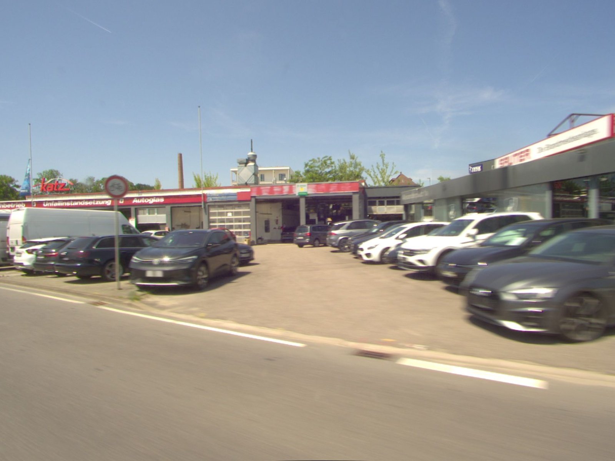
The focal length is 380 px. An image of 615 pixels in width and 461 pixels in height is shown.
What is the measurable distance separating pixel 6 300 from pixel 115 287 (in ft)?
7.58

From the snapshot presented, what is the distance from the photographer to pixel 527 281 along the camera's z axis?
5.04 meters

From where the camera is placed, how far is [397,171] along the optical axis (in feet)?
168

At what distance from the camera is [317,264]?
15.9 m

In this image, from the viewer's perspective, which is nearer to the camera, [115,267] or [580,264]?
[580,264]

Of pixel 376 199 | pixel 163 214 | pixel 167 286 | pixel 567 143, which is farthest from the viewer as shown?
pixel 163 214

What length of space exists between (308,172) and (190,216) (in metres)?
18.7

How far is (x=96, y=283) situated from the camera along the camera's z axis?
11.4 meters

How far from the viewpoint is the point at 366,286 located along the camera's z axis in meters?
9.84

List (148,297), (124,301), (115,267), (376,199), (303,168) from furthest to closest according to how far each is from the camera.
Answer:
(303,168)
(376,199)
(115,267)
(148,297)
(124,301)

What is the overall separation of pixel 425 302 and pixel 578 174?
6.74m

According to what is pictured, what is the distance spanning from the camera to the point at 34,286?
1150cm

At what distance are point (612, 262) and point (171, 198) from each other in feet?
115

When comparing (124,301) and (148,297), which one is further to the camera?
(148,297)

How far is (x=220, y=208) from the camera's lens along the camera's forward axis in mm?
40881

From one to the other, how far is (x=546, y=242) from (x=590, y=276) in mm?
1554

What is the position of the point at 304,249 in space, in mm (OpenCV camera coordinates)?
(-180, 1281, 25903)

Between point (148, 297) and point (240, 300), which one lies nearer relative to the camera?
point (240, 300)

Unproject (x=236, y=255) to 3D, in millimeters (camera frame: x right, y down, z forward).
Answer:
(-2509, 870, 13552)

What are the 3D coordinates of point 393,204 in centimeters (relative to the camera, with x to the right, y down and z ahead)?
(819, -240, 3587)

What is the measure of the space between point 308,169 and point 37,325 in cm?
4816

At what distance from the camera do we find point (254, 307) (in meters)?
7.90

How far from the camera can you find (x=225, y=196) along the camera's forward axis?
34.4 metres
